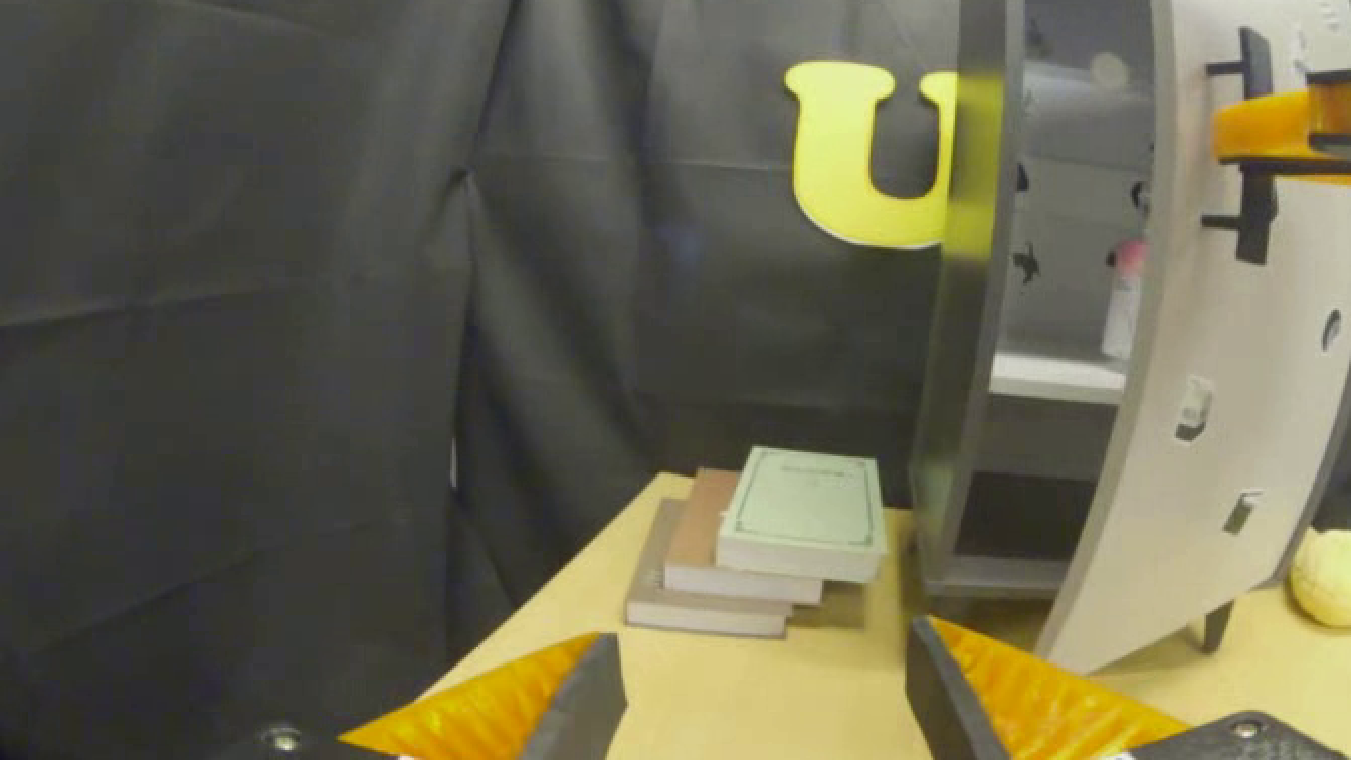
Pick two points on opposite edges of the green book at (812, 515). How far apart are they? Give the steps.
True size ≈ 16.9 cm
Edges: (730, 506), (882, 523)
Apparent size = √((882 - 730)² + (523 - 506)²) = 153 px
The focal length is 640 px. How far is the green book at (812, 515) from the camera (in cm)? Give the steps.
Depth = focal length · true size / apparent size = 640 · 16.9 / 153 = 70.7 cm
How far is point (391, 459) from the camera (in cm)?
83.1
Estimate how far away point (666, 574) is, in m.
0.613
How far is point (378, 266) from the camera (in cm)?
80.0
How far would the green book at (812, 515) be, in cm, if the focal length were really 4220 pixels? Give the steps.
Depth = focal length · true size / apparent size = 4220 · 16.9 / 153 = 466.1 cm
